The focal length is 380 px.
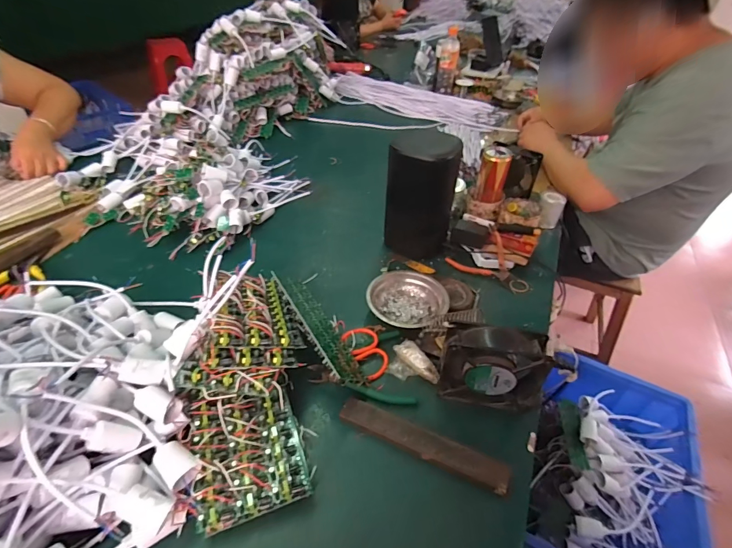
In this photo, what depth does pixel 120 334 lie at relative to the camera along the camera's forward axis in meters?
0.52

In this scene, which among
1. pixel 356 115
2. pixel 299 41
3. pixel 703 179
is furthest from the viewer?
pixel 356 115

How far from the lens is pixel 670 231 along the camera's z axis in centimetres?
100.2

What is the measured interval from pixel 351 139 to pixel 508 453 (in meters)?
1.34

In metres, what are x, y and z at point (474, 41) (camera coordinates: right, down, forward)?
(0.699, -1.497, 2.398)

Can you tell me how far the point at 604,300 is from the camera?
5.310ft

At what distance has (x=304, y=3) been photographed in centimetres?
128.4

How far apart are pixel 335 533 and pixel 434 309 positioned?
345mm

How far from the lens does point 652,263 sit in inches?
42.34

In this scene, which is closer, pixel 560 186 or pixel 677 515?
pixel 677 515

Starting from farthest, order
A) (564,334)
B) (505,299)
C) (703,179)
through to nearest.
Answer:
(564,334) → (703,179) → (505,299)

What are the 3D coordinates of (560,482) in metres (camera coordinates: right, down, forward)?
(0.396, 0.424, 0.776)

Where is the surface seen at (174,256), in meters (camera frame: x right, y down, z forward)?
(-0.367, -0.035, 0.729)

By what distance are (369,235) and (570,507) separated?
26.85 inches

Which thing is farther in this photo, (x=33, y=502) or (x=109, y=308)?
(x=109, y=308)

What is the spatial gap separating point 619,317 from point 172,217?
52.59 inches

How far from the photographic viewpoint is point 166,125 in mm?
997

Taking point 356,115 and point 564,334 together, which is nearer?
point 356,115

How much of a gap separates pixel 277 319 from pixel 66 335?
26.5 centimetres

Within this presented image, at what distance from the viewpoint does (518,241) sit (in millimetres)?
745

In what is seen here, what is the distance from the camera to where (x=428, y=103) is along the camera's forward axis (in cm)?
143.0

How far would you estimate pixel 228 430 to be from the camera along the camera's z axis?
1.425ft

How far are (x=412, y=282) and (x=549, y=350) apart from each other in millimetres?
268
